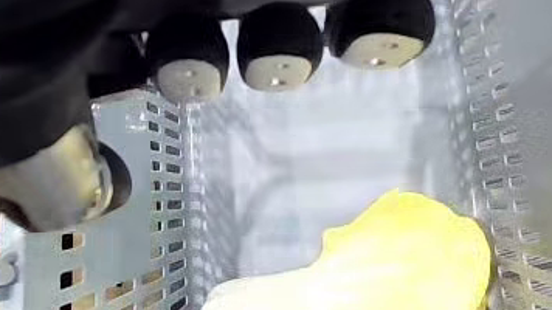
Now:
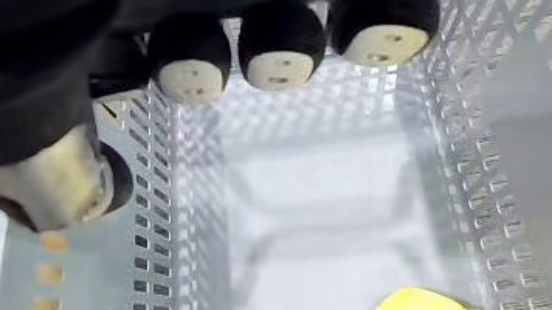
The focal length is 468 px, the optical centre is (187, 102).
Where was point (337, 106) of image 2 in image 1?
hidden
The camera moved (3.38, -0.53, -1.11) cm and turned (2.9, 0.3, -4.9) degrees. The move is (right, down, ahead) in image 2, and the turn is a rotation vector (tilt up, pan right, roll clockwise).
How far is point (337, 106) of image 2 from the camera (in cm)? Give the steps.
Match in image 1: hidden, so can't triangulate
Depth ≈ 37.4 cm
